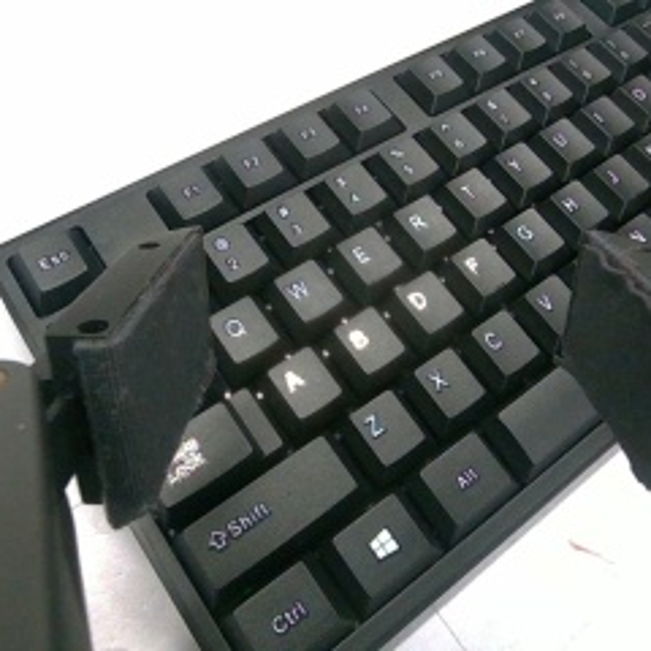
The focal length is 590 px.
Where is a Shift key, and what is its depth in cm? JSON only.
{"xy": [242, 538], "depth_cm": 12.0}
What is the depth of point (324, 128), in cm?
16.8
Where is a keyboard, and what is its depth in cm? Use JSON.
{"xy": [394, 429], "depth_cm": 13.3}
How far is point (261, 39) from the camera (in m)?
0.212
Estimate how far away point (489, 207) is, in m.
0.163
